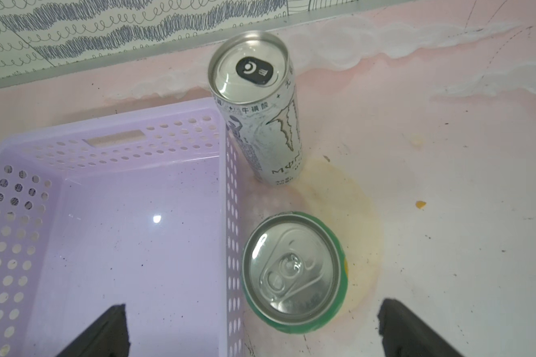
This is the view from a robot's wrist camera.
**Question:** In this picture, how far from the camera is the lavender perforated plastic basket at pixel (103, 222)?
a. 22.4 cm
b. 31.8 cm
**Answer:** b

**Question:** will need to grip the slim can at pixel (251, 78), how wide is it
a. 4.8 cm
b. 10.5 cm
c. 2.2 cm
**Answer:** a

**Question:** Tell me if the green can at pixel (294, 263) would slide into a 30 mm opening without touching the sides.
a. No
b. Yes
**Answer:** a

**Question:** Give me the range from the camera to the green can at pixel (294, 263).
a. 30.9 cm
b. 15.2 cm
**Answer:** b

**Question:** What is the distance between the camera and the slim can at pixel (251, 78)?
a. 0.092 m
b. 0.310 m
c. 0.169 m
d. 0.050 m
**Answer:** c

